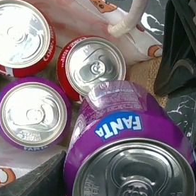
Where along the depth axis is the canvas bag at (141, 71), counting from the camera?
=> Approximately 26.4 cm.
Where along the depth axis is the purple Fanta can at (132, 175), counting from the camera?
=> Approximately 11.3 cm.
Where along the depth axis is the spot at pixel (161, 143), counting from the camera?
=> Approximately 11.1 cm.
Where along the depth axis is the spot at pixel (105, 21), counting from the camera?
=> Approximately 24.9 cm.
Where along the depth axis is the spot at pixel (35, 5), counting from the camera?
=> Approximately 28.3 cm.
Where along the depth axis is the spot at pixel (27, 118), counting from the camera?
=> Approximately 23.8 cm.
